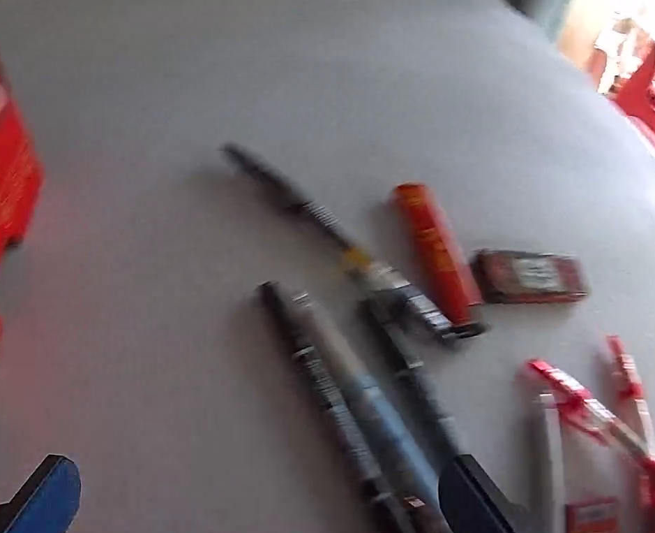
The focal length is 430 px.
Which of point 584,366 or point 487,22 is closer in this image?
point 584,366

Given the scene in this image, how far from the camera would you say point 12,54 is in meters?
0.239

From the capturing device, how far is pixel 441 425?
0.139 m

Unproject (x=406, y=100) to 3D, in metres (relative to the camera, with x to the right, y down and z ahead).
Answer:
(0.051, -0.103, 0.251)

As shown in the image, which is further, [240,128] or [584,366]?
[240,128]

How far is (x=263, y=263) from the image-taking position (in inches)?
6.46

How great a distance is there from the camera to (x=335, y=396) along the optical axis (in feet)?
0.453

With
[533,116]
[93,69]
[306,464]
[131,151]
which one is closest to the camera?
[306,464]

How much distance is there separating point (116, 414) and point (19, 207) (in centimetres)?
9.4

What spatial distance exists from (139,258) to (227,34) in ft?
0.650

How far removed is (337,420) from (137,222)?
4.41 inches

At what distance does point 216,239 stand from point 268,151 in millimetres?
58

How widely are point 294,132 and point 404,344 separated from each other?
121 millimetres

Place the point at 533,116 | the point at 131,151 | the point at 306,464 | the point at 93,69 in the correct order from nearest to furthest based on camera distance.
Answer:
the point at 306,464 → the point at 131,151 → the point at 93,69 → the point at 533,116

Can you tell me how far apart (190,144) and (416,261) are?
118 millimetres

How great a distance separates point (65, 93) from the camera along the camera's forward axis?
0.692ft

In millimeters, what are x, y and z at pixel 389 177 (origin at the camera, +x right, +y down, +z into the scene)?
(31, -44, 206)

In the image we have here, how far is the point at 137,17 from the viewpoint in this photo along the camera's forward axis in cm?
27.6

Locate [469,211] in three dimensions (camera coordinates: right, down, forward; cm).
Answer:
(7.1, -2.9, 20.5)

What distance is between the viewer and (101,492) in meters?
0.106

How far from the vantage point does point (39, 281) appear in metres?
0.142

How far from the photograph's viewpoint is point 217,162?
0.191m

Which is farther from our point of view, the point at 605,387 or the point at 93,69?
the point at 93,69
